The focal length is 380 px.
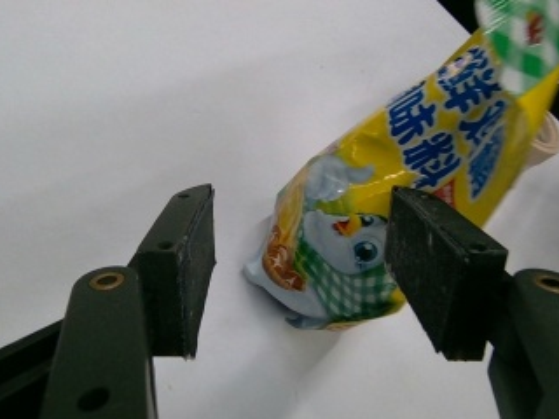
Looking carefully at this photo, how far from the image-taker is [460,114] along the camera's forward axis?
0.507 ft

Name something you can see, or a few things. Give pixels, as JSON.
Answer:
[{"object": "pouch", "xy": [381, 201]}]

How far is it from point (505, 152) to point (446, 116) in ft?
0.102

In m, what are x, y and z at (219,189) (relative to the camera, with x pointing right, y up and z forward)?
(-0.040, 0.013, 0.250)

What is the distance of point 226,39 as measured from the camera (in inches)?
12.90

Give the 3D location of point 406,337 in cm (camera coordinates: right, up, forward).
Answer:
(8.5, -8.7, 26.0)

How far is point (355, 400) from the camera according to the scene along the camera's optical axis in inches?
8.71

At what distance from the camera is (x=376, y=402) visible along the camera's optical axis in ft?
0.743

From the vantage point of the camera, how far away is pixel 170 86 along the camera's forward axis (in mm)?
274

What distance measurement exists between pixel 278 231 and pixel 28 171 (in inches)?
5.53

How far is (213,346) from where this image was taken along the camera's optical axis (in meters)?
0.199

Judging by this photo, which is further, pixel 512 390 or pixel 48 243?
pixel 48 243

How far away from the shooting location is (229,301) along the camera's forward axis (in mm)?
215

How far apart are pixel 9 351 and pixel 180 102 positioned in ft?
0.774

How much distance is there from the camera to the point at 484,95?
150mm

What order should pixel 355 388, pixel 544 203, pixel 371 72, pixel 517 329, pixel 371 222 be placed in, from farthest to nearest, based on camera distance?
pixel 544 203 → pixel 371 72 → pixel 355 388 → pixel 371 222 → pixel 517 329

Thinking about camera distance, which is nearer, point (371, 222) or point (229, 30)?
point (371, 222)
